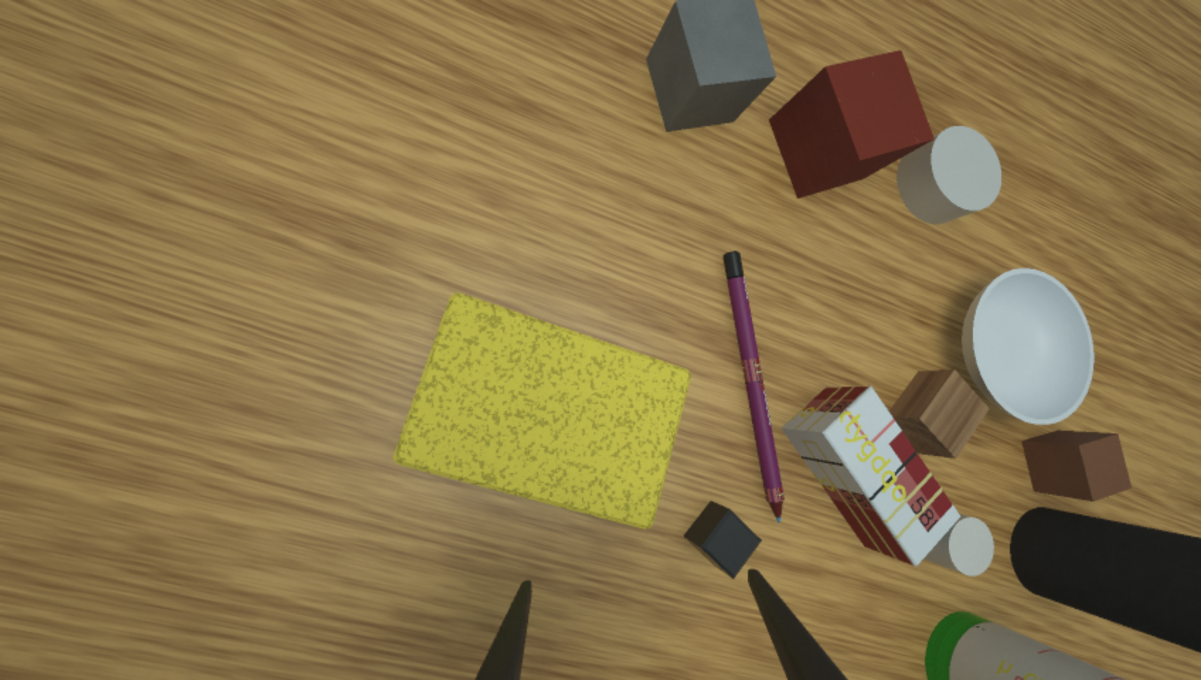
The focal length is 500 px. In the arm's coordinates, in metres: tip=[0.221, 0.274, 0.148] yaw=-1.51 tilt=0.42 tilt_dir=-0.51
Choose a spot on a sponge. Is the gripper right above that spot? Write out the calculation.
Sponge: at (544, 414)
Going straight down, the gripper lands at: (576, 509)
Offset right in the picture ~ -0.018 m
Offset up in the picture ~ 0.047 m
Picture right, in the arm's axes = (cos(yaw), sin(yaw)) = (cos(-1.51), sin(-1.51)) = (0.061, -0.998)
Picture up, in the arm's axes = (-sin(yaw), cos(yaw)) = (0.998, 0.061)
Move = offset right * picture right + offset up * picture up = -0.018 * (0.061, -0.998) + 0.047 * (0.998, 0.061) = (0.046, 0.021) m
Goal = tip + move = (0.221, 0.274) + (0.046, 0.021) = (0.267, 0.295) m
Length of the move = sqrt(0.046**2 + 0.021**2) = 0.051 m
Lined up (within 0.02 m)? 0.051 >= 0.02, so no
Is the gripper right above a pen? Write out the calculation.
Pen: at (754, 383)
Going straight down, the gripper lands at: (576, 509)
Offset right in the picture ~ 0.096 m
Offset up in the picture ~ 0.057 m
Picture right, in the arm's axes = (cos(yaw), sin(yaw)) = (cos(-1.51), sin(-1.51)) = (0.061, -0.998)
Picture up, in the arm's axes = (-sin(yaw), cos(yaw)) = (0.998, 0.061)
Move = offset right * picture right + offset up * picture up = 0.096 * (0.061, -0.998) + 0.057 * (0.998, 0.061) = (0.063, -0.092) m
Goal = tip + move = (0.221, 0.274) + (0.063, -0.092) = (0.284, 0.182) m
Length of the move = sqrt(0.063**2 + (-0.092)**2) = 0.112 m
Lined up (within 0.02 m)? 0.112 >= 0.02, so no
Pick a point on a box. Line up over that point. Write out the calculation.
Box: at (871, 472)
Going straight down, the gripper lands at: (576, 509)
Offset right in the picture ~ 0.139 m
Offset up in the picture ~ 0.012 m
Picture right, in the arm's axes = (cos(yaw), sin(yaw)) = (cos(-1.51), sin(-1.51)) = (0.061, -0.998)
Picture up, in the arm's axes = (-sin(yaw), cos(yaw)) = (0.998, 0.061)
Move = offset right * picture right + offset up * picture up = 0.139 * (0.061, -0.998) + 0.012 * (0.998, 0.061) = (0.020, -0.138) m
Goal = tip + move = (0.221, 0.274) + (0.020, -0.138) = (0.241, 0.136) m
Length of the move = sqrt(0.020**2 + (-0.138)**2) = 0.139 m
Lined up already (within 0.02 m)? 0.139 >= 0.02, so no
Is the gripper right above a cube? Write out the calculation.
Cube: at (723, 539)
Going straight down, the gripper lands at: (576, 509)
Offset right in the picture ~ 0.064 m
Offset up in the picture ~ -0.015 m
Picture right, in the arm's axes = (cos(yaw), sin(yaw)) = (cos(-1.51), sin(-1.51)) = (0.061, -0.998)
Picture up, in the arm's axes = (-sin(yaw), cos(yaw)) = (0.998, 0.061)
Move = offset right * picture right + offset up * picture up = 0.064 * (0.061, -0.998) + (-0.015) * (0.998, 0.061) = (-0.011, -0.065) m
Goal = tip + move = (0.221, 0.274) + (-0.011, -0.065) = (0.210, 0.209) m
Length of the move = sqrt((-0.011)**2 + (-0.065)**2) = 0.066 m
Lined up (within 0.02 m)? 0.066 >= 0.02, so no
